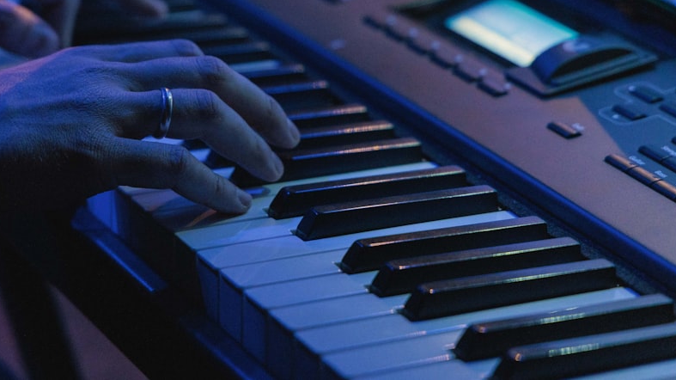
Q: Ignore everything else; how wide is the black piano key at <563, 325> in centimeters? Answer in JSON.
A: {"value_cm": 1.0}
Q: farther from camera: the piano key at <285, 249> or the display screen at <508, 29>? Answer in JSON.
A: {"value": "display screen"}
